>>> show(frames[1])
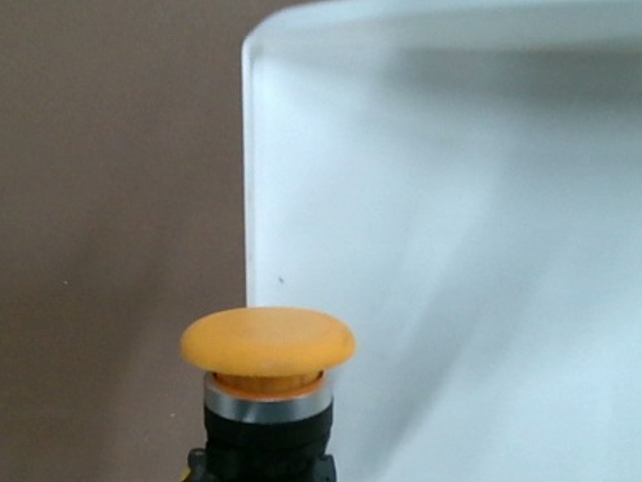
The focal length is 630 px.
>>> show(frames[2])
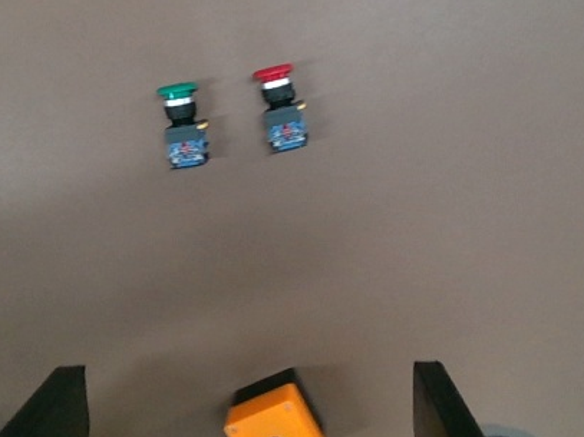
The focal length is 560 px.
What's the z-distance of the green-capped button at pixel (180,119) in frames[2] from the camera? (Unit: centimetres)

Roughly 51.6 cm from the viewpoint.

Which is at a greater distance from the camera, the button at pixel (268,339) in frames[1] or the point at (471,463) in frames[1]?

I think the point at (471,463) in frames[1].

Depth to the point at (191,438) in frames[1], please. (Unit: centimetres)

About 41.3 cm from the camera.

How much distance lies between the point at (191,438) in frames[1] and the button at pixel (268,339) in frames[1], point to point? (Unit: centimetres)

Looks like 30.7 cm.

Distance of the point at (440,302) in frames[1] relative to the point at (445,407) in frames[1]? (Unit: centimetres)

Close to 3.8 cm.

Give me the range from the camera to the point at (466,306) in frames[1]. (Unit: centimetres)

The point at (466,306) in frames[1] sits about 20.3 cm away.

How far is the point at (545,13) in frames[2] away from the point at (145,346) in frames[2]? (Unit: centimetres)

Roughly 52.0 cm in a straight line.

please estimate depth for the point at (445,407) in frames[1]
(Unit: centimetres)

The point at (445,407) in frames[1] sits about 21.2 cm away.

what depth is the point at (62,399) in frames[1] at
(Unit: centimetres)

Its depth is about 40.4 cm.

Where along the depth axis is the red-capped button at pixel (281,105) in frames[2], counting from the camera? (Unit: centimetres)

51.1 cm from the camera.

